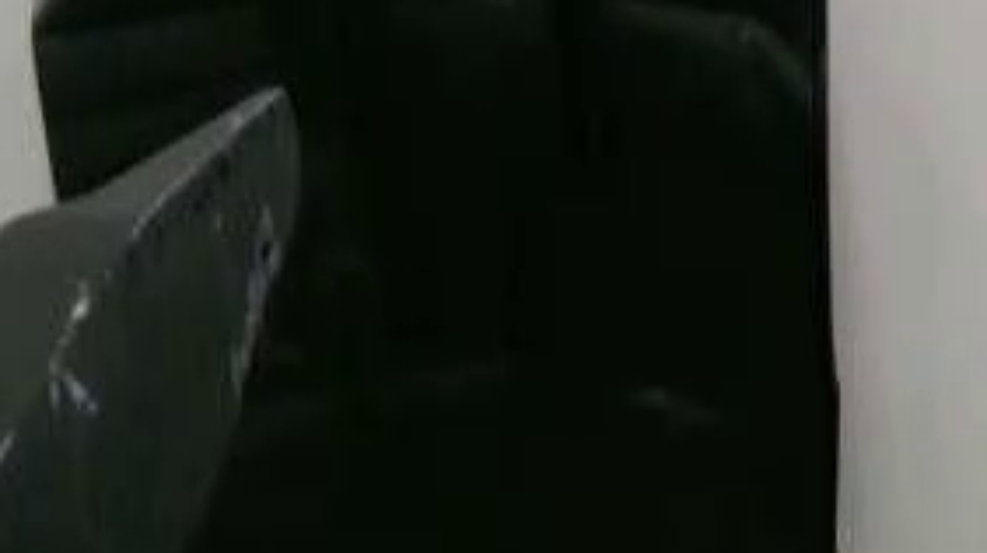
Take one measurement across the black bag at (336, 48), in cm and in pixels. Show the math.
Actual size ≈ 28.6 cm
Edges: (36, 57), (823, 36)
Size in the image = √((823 - 36)² + (57 - 36)²) = 787 px
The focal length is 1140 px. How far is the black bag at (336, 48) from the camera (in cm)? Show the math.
Distance = focal length × actual size / size in the image = 1140 × 28.6 / 787 = 41.4 cm
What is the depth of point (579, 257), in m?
0.439
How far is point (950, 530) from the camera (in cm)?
47.7
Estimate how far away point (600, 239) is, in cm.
43.3
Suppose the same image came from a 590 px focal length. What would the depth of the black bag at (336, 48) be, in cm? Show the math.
Distance = focal length × actual size / size in the image = 590 × 28.6 / 787 = 21.4 cm
